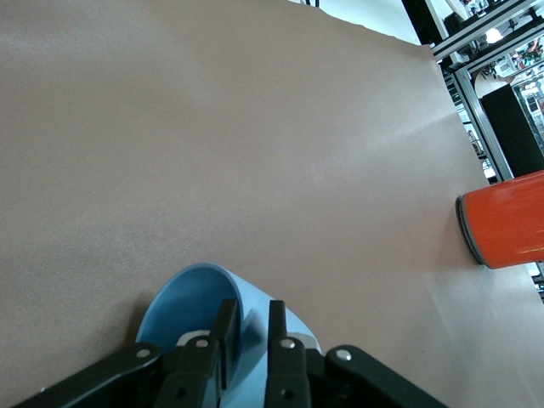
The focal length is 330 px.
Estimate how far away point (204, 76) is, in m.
0.304
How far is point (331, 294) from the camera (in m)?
0.330
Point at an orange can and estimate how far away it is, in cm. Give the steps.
Position in the image: (499, 216)
Endpoints: (498, 183), (513, 264)
Size in pixels = √((513 - 498)² + (264 - 183)²) = 82 px
Physical size ≈ 16.7 cm
Depth = focal length × physical size / size in pixels = 330 × 16.7 / 82 = 67.2 cm
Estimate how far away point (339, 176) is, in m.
0.415
